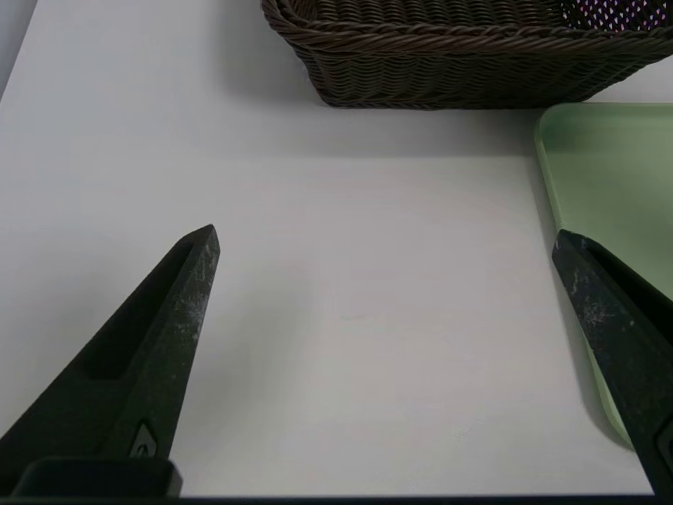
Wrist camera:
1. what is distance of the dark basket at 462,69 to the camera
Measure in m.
0.309 meters
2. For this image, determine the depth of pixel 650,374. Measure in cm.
8.3 centimeters
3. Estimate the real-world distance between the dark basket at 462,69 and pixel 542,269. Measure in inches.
5.9 inches
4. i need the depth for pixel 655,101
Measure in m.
0.384 meters
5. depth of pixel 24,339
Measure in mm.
286 millimeters
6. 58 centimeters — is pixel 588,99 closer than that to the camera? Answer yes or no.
Yes
